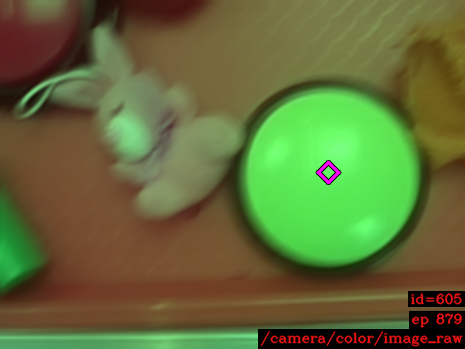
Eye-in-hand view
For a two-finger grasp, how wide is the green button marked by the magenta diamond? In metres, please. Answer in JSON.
{"answer_m": 0.081}
